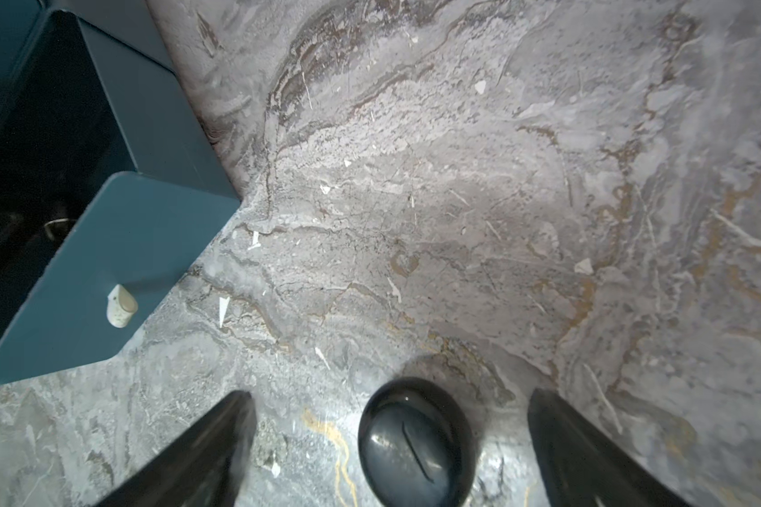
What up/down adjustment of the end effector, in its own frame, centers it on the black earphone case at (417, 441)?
down: 3.1 cm
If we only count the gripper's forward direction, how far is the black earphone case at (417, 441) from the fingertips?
0.8 cm
